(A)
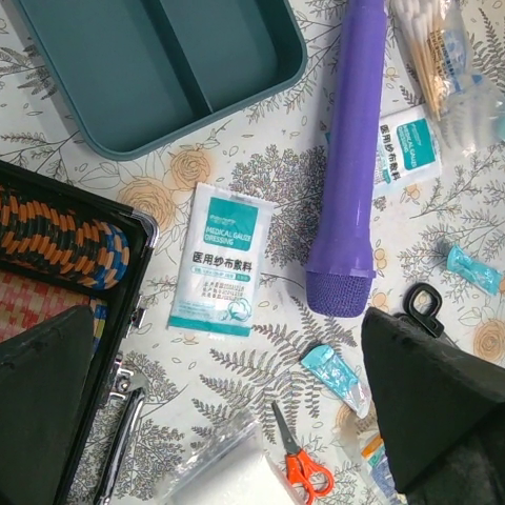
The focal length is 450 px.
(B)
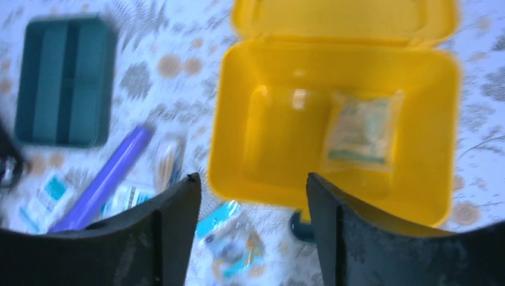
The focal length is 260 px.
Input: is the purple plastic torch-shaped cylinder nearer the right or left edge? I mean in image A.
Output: right
